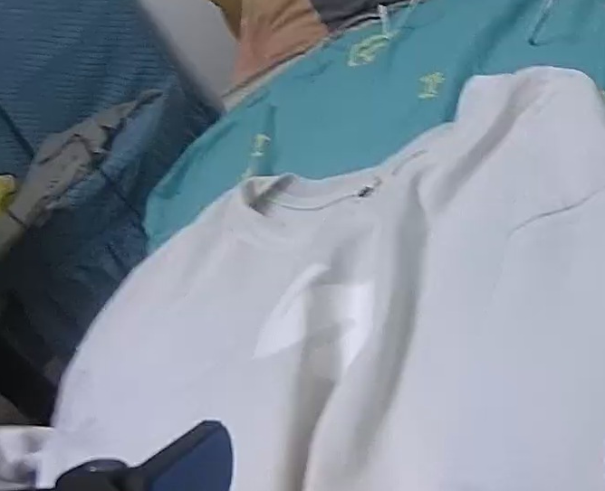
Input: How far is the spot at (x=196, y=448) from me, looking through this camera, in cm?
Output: about 11.4 cm
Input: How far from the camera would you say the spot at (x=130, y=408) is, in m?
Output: about 0.437 m
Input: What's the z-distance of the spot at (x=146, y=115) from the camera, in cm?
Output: about 111.7 cm
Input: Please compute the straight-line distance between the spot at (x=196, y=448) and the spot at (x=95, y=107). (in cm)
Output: about 132.1 cm
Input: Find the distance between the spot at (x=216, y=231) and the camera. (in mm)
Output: about 538 mm
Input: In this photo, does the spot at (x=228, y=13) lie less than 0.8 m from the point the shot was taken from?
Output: no
